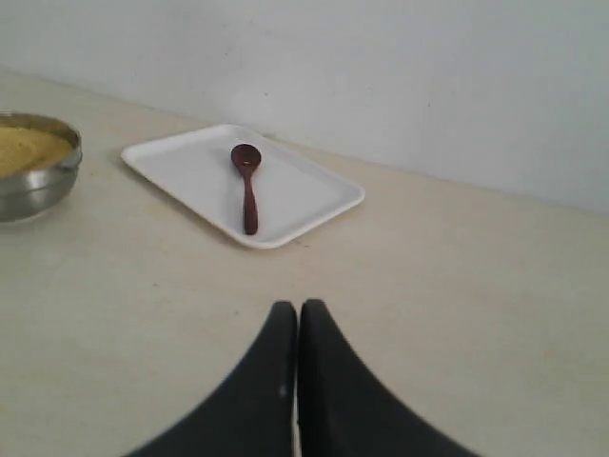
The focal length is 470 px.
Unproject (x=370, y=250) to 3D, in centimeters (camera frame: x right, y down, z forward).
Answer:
(7.1, 4.4, 48.5)

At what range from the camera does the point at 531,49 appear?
1.796ft

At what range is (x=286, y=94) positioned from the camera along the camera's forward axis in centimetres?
66.1

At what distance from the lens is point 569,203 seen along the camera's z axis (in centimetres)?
62.7

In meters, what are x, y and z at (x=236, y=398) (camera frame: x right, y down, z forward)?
(-0.010, 0.030, 0.074)

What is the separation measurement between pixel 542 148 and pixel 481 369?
0.351 meters

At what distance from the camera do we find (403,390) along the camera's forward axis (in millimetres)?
340

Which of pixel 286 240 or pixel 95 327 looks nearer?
pixel 95 327

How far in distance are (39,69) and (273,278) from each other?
58.8cm

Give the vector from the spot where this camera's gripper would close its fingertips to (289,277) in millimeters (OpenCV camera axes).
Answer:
(-11, 32, 314)

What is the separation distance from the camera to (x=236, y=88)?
677mm

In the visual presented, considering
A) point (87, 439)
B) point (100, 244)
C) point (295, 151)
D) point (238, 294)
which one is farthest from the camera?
point (295, 151)

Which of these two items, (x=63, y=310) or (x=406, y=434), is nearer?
(x=406, y=434)

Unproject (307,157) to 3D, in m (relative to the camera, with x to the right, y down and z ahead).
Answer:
(0.008, -0.072, 0.661)

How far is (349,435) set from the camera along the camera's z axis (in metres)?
0.064

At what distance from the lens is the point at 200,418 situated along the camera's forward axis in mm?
68

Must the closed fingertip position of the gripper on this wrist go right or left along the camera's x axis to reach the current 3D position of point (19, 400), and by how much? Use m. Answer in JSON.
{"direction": "left", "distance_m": 0.180}

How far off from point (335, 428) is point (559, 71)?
23.57 inches

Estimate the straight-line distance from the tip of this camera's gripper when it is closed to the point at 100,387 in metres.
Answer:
0.254

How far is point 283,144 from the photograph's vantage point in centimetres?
68.6

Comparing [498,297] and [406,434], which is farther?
[498,297]

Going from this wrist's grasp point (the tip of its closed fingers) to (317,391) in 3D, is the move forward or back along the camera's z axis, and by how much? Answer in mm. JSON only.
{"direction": "back", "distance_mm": 40}

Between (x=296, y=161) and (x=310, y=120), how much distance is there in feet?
0.243

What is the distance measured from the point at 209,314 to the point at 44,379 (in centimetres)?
12.1

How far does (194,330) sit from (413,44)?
0.428m

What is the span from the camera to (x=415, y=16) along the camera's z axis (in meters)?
0.565

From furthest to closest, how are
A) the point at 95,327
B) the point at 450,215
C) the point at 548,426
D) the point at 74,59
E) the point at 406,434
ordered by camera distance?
the point at 74,59 → the point at 450,215 → the point at 95,327 → the point at 548,426 → the point at 406,434
